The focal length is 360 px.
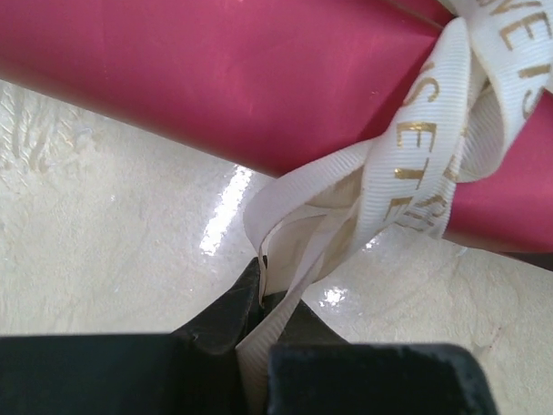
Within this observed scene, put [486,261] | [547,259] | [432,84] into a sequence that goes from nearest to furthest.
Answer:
[432,84] → [547,259] → [486,261]

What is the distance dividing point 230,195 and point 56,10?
0.327ft

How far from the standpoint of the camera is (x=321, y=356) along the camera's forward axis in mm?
32

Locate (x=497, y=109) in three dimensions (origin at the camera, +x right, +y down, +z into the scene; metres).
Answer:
(0.050, -0.022, 0.078)

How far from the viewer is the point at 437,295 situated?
173 millimetres

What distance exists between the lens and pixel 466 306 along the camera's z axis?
172mm

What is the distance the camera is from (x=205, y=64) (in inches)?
3.59

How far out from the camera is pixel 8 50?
97mm

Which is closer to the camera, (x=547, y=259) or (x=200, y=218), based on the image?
(x=547, y=259)

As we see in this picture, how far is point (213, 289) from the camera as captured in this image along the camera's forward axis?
186mm

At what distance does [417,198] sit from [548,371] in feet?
0.534

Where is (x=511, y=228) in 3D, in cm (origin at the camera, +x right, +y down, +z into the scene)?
(6.4, 0.6, 9.4)

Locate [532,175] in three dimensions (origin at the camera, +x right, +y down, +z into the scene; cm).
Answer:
(6.6, -0.8, 8.8)

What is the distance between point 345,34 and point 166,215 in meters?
0.127

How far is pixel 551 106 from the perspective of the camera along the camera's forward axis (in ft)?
0.292

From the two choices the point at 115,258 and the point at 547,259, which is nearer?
the point at 547,259

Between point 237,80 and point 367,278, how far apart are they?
121 millimetres

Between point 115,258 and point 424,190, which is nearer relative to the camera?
point 424,190

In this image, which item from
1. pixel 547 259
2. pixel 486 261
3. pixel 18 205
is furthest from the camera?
pixel 18 205

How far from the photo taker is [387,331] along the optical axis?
0.591 ft

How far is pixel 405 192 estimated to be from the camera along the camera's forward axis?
83 mm

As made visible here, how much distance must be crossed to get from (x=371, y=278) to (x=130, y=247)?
124 millimetres

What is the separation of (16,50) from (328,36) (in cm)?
8.3
